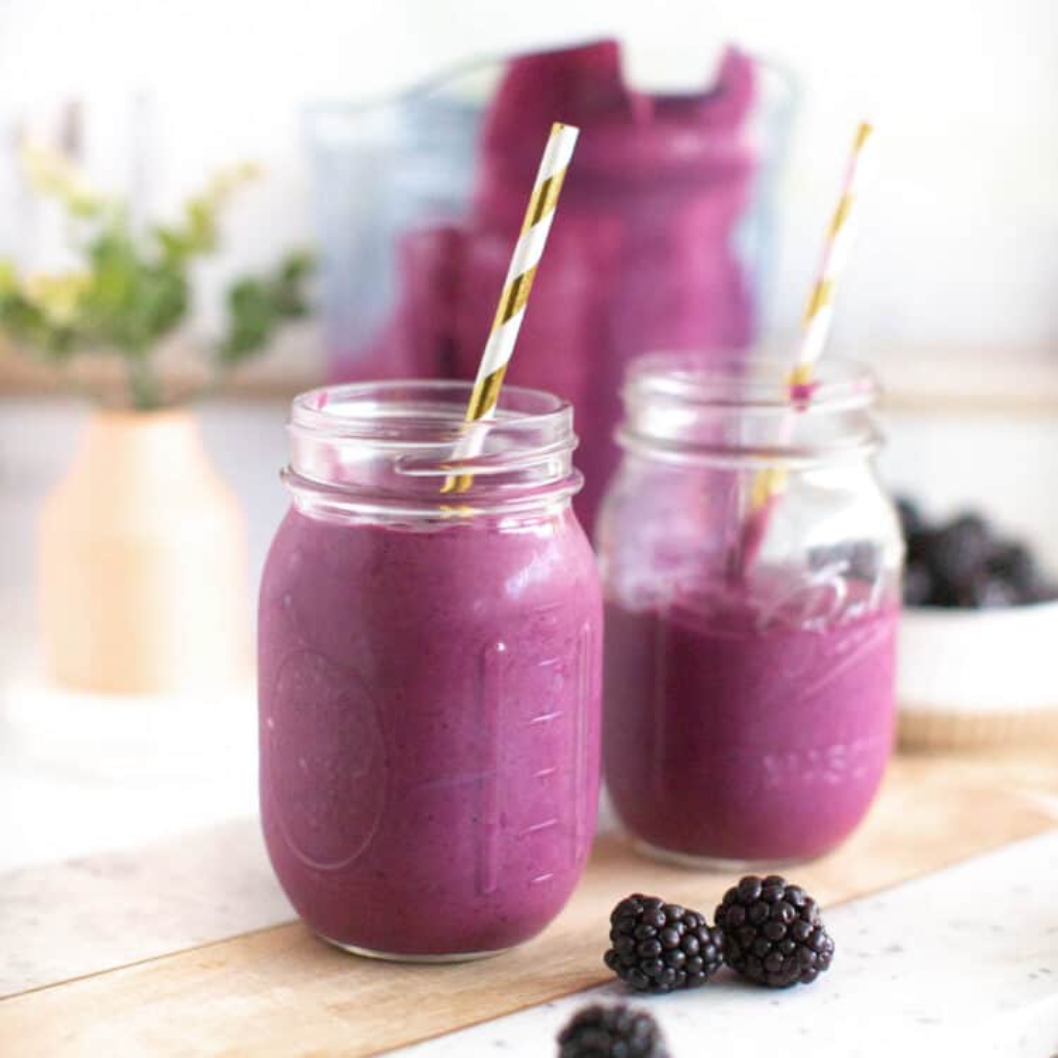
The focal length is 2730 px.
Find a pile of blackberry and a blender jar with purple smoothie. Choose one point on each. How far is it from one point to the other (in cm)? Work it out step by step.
Pile of blackberry: at (738, 937), depth ≈ 62.5 cm
Blender jar with purple smoothie: at (428, 673), depth ≈ 61.0 cm
Offset in the image plane ≈ 9.3 cm
Depth offset = 62.5 − 61.0 = 1.5 cm
Total distance = √(offset in the image plane² + depth offset²) = √(9.3² + 1.5²) = 9.4 cm
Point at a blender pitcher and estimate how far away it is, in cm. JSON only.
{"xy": [605, 236], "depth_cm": 80.3}
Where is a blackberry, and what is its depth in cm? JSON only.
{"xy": [662, 945], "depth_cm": 61.4}
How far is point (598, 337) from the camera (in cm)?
81.2
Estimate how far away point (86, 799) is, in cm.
75.7
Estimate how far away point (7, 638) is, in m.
0.898
